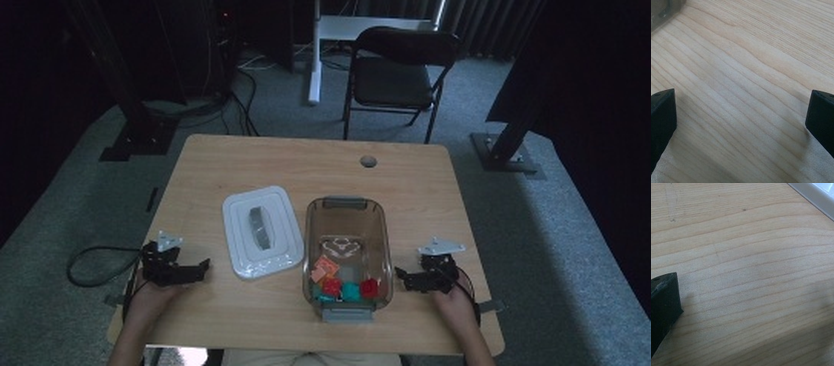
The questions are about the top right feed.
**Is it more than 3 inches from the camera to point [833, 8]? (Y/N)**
Y

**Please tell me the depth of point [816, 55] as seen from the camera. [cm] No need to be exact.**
14 centimeters

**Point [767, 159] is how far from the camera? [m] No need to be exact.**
0.10 meters

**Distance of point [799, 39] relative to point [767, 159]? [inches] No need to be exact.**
4 inches

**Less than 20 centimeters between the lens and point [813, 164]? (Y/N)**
Y

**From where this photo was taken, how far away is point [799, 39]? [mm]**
144 millimeters

